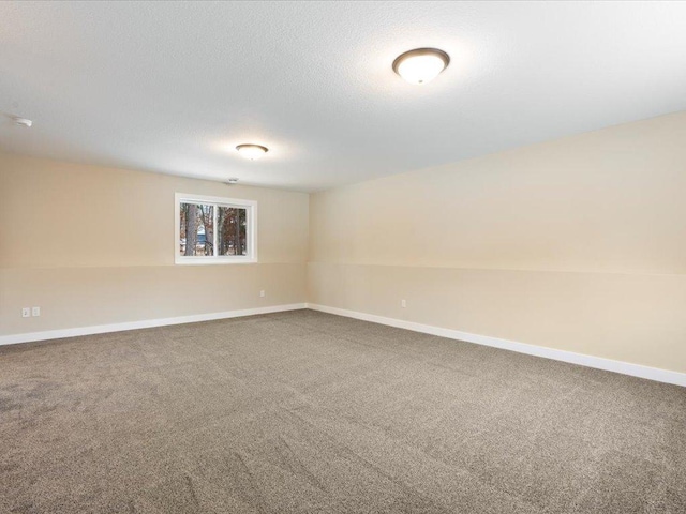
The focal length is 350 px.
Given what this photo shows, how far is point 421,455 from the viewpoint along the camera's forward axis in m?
1.98

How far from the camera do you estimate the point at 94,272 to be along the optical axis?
191 inches

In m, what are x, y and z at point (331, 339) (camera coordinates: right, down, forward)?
(-0.15, 1.10, 4.61)

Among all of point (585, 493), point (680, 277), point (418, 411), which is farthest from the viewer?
point (680, 277)

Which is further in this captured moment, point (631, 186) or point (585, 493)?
point (631, 186)

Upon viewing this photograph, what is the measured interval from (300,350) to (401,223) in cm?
266

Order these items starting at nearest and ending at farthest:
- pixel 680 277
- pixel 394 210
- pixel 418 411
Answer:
pixel 418 411, pixel 680 277, pixel 394 210

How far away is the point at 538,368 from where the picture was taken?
11.4ft

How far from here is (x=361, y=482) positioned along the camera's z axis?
1.74m

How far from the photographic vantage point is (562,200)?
3.84 metres

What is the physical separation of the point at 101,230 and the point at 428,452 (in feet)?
17.2

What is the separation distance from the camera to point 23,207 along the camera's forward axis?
4.47m

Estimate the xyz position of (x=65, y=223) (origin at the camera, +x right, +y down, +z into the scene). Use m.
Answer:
(-3.81, -0.46, 4.76)

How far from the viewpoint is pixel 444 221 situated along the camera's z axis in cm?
500

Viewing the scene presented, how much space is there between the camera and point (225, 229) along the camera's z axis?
6.43 meters

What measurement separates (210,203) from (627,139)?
231 inches

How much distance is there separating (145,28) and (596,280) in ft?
14.0

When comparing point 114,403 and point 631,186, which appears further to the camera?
point 631,186

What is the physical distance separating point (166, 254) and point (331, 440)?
458 centimetres

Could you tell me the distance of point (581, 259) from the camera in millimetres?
3711

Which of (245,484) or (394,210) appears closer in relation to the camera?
(245,484)

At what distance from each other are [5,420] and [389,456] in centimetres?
260

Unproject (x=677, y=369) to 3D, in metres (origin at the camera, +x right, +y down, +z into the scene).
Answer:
(2.98, 1.01, 3.08)
